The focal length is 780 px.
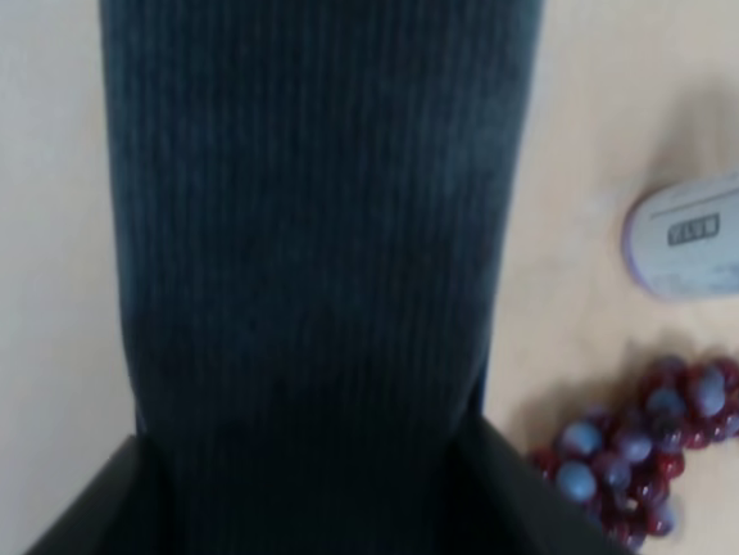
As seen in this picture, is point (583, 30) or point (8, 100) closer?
point (8, 100)

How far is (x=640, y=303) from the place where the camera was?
43.1 centimetres

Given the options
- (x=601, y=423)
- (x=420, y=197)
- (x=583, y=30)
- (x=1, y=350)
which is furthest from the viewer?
(x=583, y=30)

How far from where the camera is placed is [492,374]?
398 millimetres

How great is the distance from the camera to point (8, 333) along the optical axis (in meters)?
0.331

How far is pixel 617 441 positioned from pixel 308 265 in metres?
0.317

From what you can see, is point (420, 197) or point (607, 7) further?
point (607, 7)

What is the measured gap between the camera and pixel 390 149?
0.297 ft

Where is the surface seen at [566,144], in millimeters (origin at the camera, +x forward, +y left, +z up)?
(425, -105, 71)

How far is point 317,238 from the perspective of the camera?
0.306 feet

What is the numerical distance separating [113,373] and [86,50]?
0.143 m

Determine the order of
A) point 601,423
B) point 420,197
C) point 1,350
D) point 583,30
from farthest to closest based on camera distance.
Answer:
1. point 583,30
2. point 601,423
3. point 1,350
4. point 420,197

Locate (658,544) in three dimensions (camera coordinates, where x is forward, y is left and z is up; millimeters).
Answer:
(419, -153, -141)

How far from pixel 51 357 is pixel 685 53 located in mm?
372

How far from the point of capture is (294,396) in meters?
0.100

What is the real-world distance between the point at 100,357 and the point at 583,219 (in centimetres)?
25.4

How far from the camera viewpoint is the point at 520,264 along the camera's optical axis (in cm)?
40.9

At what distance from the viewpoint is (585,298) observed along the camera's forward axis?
420mm

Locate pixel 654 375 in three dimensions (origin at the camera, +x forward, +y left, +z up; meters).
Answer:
(0.404, -0.145, -0.050)

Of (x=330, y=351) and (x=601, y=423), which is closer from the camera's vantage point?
(x=330, y=351)

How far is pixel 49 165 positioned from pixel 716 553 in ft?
1.282

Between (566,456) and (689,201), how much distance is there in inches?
5.35

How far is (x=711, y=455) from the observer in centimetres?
43.5
